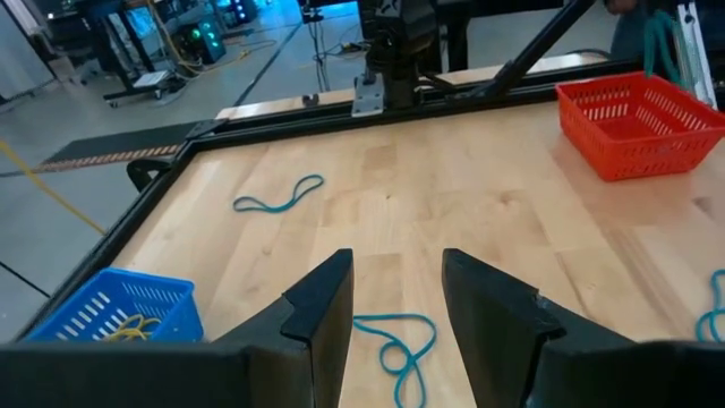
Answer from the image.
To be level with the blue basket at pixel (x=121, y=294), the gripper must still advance 19.5cm.
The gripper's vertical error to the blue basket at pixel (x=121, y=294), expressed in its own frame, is 13.6cm down.
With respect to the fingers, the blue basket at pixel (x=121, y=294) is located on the left.
